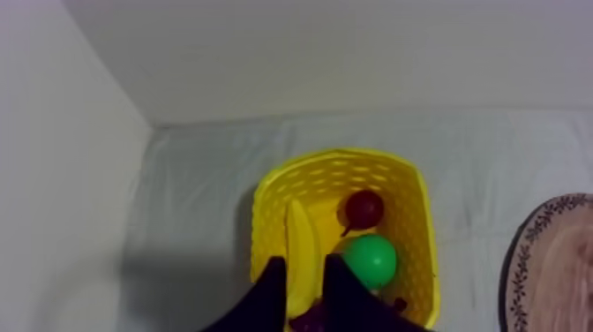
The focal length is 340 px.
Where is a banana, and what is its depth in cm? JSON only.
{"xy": [304, 252], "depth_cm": 42.5}
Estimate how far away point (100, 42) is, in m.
0.39
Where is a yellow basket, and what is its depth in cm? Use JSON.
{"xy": [415, 221], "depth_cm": 37.2}
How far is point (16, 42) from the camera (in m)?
0.27
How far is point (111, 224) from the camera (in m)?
0.45
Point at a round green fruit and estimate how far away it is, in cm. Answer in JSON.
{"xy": [371, 259], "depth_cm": 36.9}
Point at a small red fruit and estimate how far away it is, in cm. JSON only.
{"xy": [364, 207], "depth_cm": 41.5}
